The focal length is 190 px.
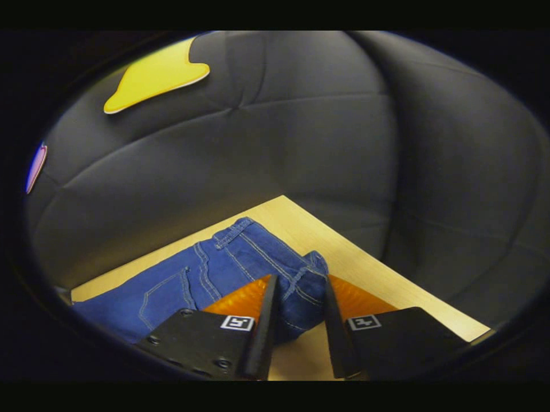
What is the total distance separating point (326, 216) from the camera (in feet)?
1.390

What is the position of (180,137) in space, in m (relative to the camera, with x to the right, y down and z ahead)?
(-0.131, -0.105, 0.208)

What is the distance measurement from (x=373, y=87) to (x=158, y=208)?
473mm

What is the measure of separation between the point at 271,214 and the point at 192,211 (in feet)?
0.459

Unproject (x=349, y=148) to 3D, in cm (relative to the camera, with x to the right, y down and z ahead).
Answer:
(14.7, -13.5, 33.3)

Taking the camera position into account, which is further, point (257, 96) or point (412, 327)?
point (257, 96)

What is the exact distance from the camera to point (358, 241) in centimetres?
46.2

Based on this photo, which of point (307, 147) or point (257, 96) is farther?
point (307, 147)

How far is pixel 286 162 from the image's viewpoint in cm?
30.8

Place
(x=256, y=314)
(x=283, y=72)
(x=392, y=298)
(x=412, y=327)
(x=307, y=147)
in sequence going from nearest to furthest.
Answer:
(x=412, y=327), (x=256, y=314), (x=392, y=298), (x=283, y=72), (x=307, y=147)

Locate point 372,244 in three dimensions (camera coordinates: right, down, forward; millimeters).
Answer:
(281, 129, 468)

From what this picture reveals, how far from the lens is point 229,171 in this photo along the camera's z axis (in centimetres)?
27.7

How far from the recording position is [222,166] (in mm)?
267

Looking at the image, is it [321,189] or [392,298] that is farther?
[321,189]

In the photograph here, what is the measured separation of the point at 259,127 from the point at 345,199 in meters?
0.273

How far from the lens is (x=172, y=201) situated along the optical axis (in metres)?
0.262

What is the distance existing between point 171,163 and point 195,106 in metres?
0.096

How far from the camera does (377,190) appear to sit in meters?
0.403

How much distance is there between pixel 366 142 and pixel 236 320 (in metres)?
0.404

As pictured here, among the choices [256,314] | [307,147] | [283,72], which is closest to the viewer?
[256,314]

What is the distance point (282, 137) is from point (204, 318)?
0.918 ft

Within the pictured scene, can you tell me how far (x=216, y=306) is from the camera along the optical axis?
0.292 ft

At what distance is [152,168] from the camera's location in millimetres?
213
